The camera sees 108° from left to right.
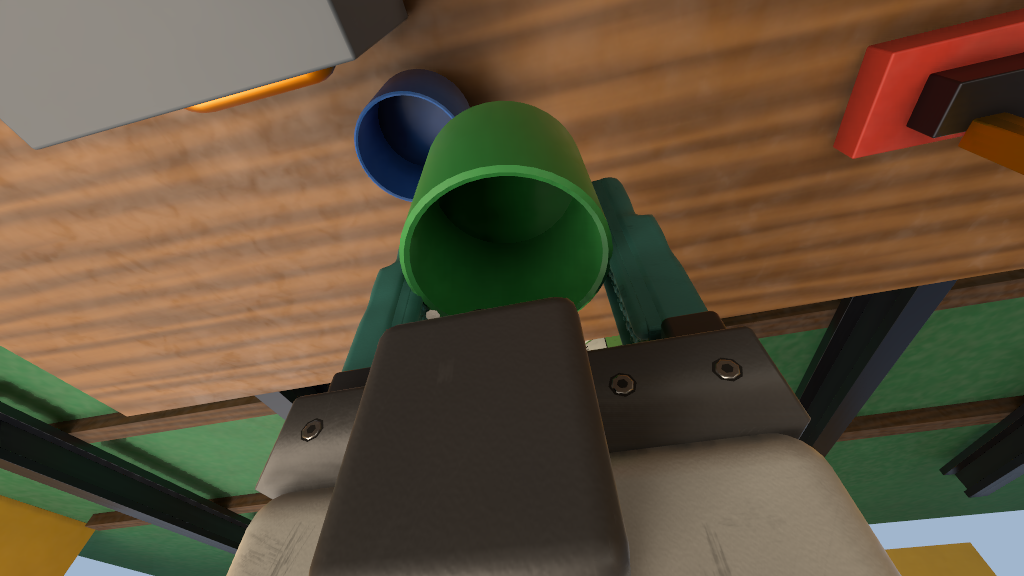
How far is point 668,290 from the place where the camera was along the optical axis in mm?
93

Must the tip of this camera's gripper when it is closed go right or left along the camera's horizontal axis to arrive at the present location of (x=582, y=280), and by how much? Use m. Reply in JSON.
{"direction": "right", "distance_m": 0.022}

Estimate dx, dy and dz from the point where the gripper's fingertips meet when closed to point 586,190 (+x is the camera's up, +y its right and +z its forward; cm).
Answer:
(0.1, 1.8, -5.7)

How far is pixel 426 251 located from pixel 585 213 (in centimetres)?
5.7

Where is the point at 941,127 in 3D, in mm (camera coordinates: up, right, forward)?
(132, 353, 311)

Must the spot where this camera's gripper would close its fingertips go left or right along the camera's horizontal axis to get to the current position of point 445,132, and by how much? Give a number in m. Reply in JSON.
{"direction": "left", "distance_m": 0.024}

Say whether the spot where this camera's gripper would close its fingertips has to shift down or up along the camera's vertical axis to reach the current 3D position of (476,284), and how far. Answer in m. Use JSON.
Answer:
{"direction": "down", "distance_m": 0.023}

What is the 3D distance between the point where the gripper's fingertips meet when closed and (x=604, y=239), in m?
0.057

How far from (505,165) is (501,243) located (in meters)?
0.078

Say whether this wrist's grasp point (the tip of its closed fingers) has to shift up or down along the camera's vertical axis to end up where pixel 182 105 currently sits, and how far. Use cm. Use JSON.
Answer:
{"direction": "up", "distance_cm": 7.3}

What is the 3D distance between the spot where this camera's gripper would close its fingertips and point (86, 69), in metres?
0.233

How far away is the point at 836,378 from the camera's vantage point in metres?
1.734

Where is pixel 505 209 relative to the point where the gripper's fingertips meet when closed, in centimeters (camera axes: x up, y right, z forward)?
(0.8, -0.4, 0.1)

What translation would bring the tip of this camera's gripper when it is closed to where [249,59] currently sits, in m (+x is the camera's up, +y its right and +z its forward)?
(0.089, -0.132, 0.032)

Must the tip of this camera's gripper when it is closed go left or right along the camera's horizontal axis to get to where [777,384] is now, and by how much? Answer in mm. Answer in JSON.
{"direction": "right", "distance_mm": 41}

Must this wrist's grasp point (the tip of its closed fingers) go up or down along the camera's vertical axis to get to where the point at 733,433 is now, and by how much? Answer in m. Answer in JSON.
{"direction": "down", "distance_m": 0.047}

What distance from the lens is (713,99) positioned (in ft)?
1.143

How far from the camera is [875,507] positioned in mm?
3484

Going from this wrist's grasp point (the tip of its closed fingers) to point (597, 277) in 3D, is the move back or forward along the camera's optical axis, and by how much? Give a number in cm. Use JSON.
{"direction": "back", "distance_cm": 4.0}

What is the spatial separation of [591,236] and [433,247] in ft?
0.183
